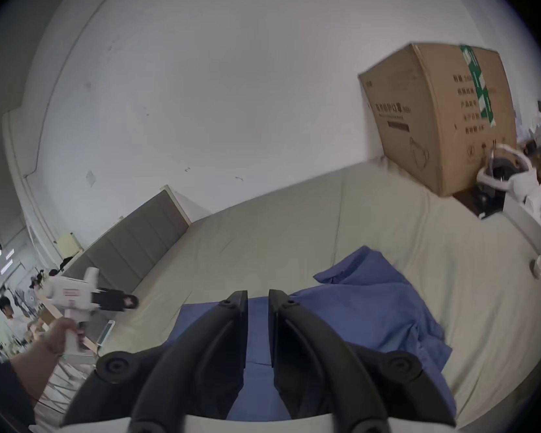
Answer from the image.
depth at the surface at (270, 119) (cm):
99
the surface at (171, 156) z-depth (cm):
119
the surface at (242, 97) distance from lens (cm):
94
depth to the surface at (216, 146) (cm):
111
estimated depth of the surface at (171, 220) (cm):
126
nearer item, the surface at (187, 221) vs the surface at (142, 219):
surface at (142, 219)
